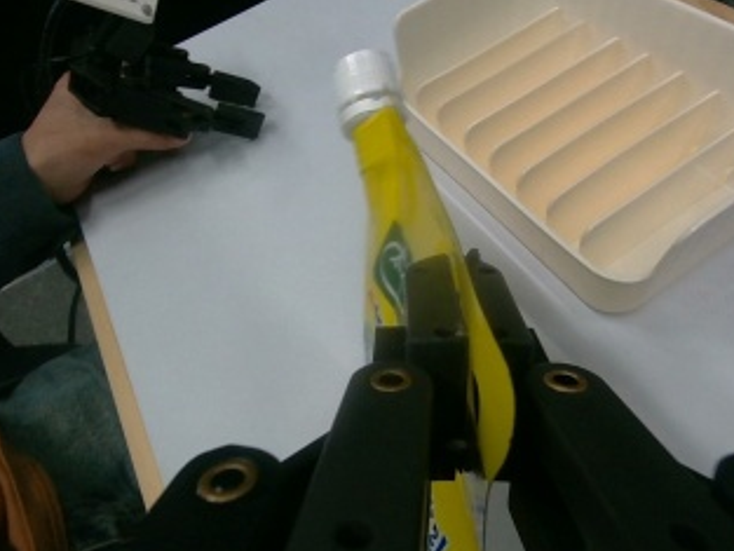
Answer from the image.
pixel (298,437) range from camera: 11.3 in
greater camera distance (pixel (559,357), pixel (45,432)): Pixel (45,432)
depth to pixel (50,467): 15.8 in
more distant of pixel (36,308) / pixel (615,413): Pixel (36,308)
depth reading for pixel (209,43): 21.2 in
